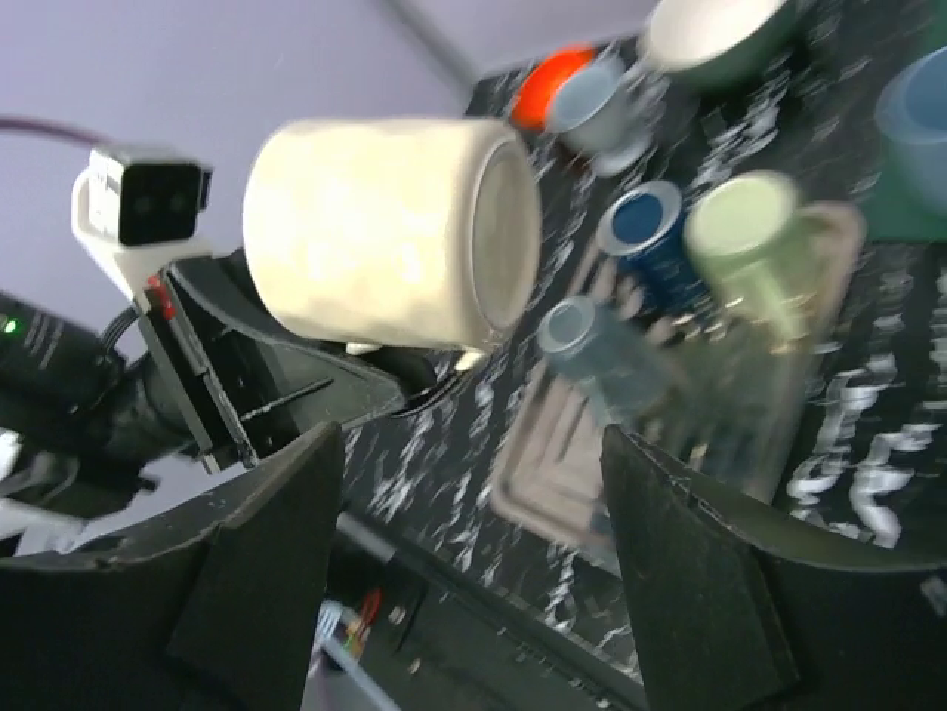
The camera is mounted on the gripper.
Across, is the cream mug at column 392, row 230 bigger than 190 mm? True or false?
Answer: false
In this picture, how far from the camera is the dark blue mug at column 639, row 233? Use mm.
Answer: 496 mm
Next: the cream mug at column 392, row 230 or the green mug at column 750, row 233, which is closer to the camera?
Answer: the cream mug
